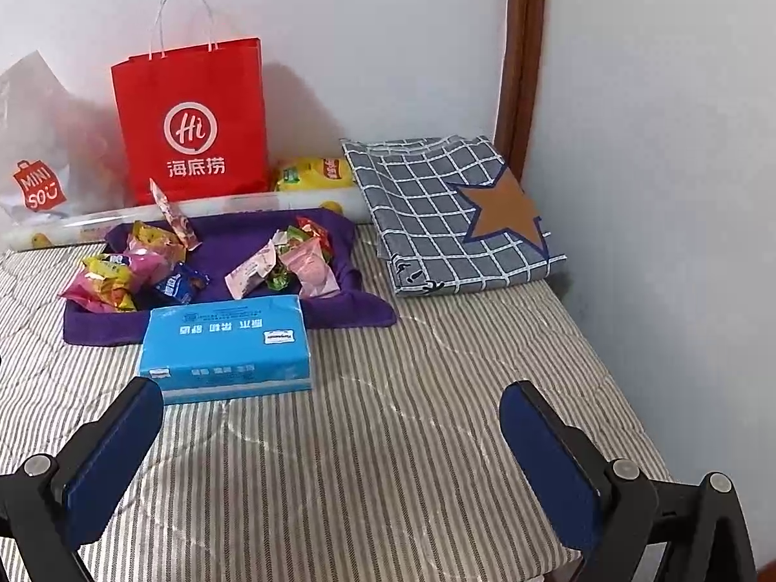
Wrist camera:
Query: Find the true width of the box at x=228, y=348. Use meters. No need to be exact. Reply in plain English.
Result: In reality, the box at x=228, y=348 is 0.09 m wide.
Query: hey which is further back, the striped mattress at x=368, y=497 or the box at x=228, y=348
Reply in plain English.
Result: Out of the striped mattress at x=368, y=497 and the box at x=228, y=348, the one further from the camera is the box.
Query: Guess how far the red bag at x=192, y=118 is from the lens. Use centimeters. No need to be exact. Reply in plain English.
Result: Seen from the camera, the red bag at x=192, y=118 lies at a depth of 54 cm.
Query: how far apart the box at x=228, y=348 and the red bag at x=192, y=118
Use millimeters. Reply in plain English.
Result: Straight-line distance, the box at x=228, y=348 to the red bag at x=192, y=118: 376 mm.
